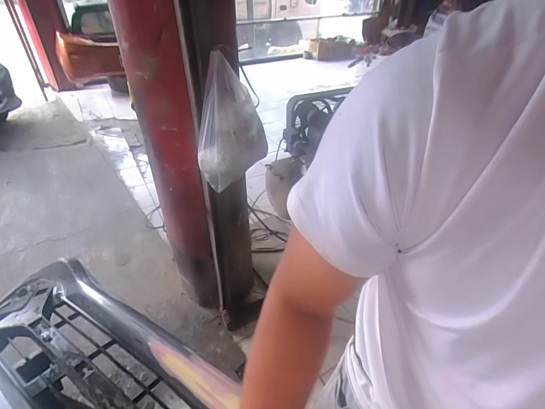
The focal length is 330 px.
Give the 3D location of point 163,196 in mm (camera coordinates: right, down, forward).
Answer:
(-436, -31, 1313)

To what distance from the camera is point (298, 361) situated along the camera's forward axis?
356mm

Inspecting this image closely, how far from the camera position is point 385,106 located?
0.616 feet

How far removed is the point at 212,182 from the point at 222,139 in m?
0.148

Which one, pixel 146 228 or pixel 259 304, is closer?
pixel 259 304

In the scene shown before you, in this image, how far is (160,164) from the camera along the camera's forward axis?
122.4 centimetres

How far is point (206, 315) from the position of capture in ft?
5.544

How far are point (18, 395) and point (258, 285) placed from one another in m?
1.328

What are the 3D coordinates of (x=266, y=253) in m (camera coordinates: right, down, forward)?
(-0.040, 0.296, 2.010)

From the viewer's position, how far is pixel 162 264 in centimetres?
200.8

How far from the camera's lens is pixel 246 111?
102.5 centimetres

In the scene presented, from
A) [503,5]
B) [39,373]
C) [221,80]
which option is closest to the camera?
[503,5]

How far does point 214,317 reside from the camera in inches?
66.02

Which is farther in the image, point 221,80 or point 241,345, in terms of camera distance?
point 241,345

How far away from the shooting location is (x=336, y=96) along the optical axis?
2122mm

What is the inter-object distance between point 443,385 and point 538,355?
11.9cm

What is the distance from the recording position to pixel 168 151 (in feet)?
3.894

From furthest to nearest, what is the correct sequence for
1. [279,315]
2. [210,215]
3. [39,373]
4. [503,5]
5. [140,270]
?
[140,270] → [210,215] → [39,373] → [279,315] → [503,5]

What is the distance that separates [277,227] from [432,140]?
211.1 centimetres

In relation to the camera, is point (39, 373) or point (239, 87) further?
point (239, 87)

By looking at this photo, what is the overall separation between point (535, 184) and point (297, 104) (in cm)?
194.8

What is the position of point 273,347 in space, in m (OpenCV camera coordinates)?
(0.001, 0.154, 0.356)

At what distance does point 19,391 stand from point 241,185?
104.1 cm
